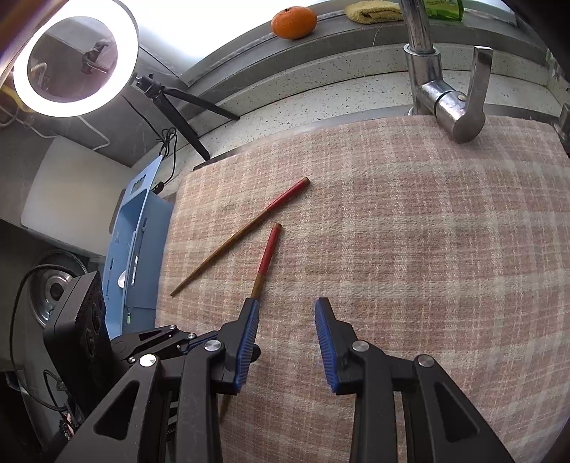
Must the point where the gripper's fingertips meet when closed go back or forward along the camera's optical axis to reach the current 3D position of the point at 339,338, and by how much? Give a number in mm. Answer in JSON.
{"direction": "back", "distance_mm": 44}

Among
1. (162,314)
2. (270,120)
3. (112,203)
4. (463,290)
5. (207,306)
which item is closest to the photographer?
(463,290)

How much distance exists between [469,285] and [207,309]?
23.9 cm

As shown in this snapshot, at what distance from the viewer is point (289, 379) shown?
0.513 ft

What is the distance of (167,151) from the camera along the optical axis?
1.285 feet

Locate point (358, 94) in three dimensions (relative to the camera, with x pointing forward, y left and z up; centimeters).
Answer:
(24.7, -10.3, 21.9)

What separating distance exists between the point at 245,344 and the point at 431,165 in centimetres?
17.9

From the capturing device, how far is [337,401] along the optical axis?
0.132 meters

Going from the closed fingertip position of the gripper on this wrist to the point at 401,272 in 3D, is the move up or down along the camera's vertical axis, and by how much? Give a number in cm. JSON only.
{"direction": "up", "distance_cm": 2.0}

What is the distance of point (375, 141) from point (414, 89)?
80 mm

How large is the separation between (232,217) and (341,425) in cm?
22.6

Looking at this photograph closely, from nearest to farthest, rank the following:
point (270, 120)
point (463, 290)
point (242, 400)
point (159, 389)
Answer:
point (159, 389) → point (463, 290) → point (242, 400) → point (270, 120)

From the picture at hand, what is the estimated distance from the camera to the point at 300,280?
0.574ft

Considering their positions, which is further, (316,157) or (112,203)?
(112,203)

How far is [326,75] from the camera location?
0.262 meters

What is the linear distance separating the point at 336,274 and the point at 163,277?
240mm

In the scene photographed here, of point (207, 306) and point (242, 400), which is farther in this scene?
point (207, 306)

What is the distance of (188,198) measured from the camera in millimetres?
291

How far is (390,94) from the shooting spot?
22.2 centimetres

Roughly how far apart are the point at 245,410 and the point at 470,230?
244mm

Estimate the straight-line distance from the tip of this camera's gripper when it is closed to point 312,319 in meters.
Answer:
0.041

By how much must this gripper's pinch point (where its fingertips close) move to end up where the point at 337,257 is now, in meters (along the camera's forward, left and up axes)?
(0.034, -0.037, 0.029)

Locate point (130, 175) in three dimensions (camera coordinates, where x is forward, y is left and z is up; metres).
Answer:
(0.522, 0.477, 0.221)

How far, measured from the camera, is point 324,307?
112 mm

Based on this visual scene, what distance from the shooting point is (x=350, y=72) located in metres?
0.248

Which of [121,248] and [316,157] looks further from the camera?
[121,248]

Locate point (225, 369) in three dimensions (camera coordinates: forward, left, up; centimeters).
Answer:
(6.6, 2.1, -4.3)
